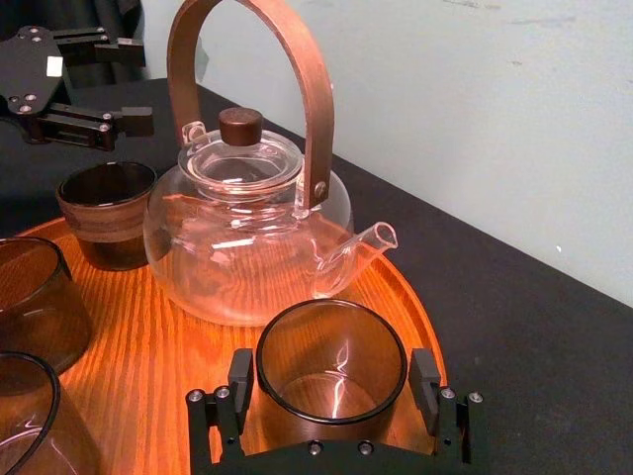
**How far apart are the black tabletop seen at (524, 335) and the tray seen at (189, 335) in real space, point to point? (in mm) Answer in a sentence.**
It's about 228 mm.

**Which one is farther, camera-wise: the teapot seen at (247, 233) or the point at (167, 312)? Answer in a sentence.**
The point at (167, 312), it's more distant.

**Quick one: depth of the black tabletop seen at (524, 335)? (in mm) Answer in a sentence.**
It's roughly 270 mm from the lens.

**depth from camera for the point at (617, 314)
(in mm) Answer in a sentence.**
It's 290 mm away.

**Where along the depth axis is the tray seen at (189, 335), counting from the camera? (in mm) Tell me briefly.**
Around 253 mm.

**The point at (343, 293) is it farther from camera than the point at (371, 199)? (yes/no)**
No

